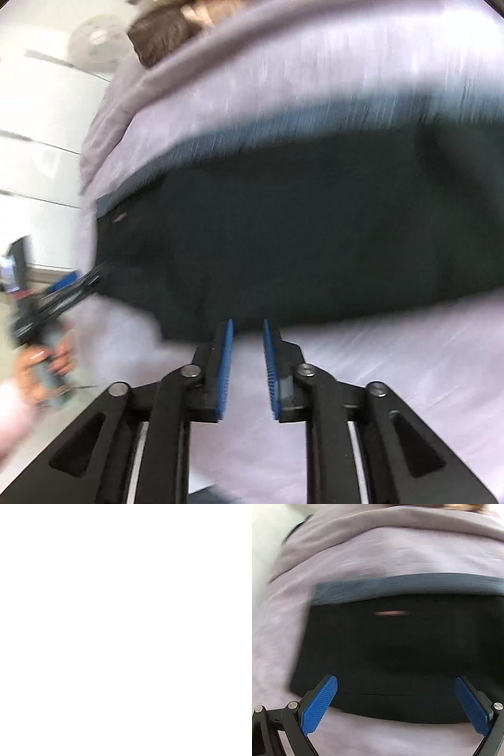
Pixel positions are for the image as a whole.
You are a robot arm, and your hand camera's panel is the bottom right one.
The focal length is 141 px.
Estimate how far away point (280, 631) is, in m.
0.200
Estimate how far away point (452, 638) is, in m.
0.147
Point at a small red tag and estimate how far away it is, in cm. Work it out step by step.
Location: (391, 612)
Edges: (375, 613), (407, 613)
Size in the image = 407 - 375 = 32 px
Real size ~ 3.8 cm
Distance = focal length * real size / size in the image = 141 * 3.8 / 32 = 16.7 cm
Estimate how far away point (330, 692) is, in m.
0.094
